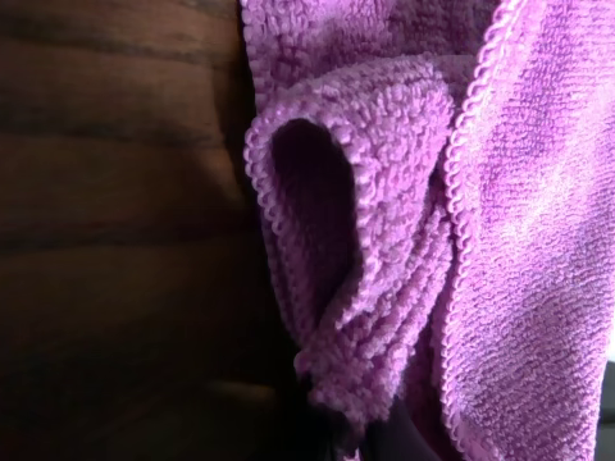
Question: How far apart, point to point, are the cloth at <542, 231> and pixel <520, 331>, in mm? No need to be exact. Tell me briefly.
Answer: Looks like 28 mm.

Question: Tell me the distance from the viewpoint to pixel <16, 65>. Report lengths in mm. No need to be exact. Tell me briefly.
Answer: About 50 mm from the camera.

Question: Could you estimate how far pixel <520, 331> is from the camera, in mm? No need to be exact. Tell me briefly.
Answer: 96 mm from the camera.

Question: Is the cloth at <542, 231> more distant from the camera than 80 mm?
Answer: Yes

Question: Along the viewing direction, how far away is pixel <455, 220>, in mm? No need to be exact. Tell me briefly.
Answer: About 73 mm.

